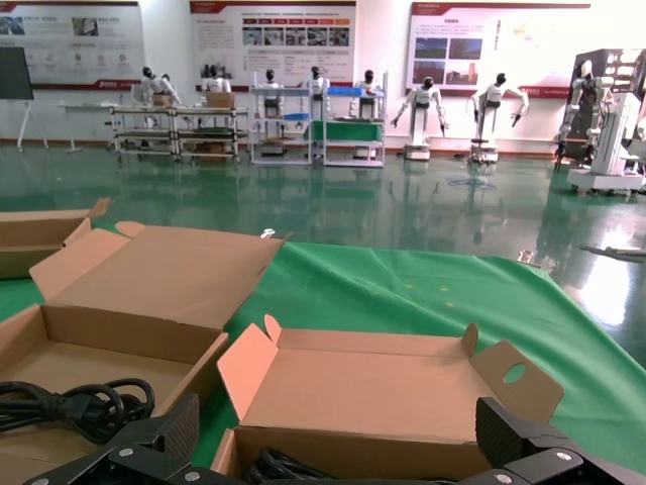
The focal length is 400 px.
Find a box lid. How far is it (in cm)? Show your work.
Position in the image: (192, 277)
Edge pixels: (47, 258), (256, 284)
Apparent size = √((256 − 47)² + (284 − 258)²) = 211 px
Actual size ≈ 28.4 cm
Distance from the camera = focal length × actual size / apparent size = 400 × 28.4 / 211 = 53.8 cm
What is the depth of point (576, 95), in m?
4.82
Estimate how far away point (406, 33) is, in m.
5.67
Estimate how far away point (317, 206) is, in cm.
399.1
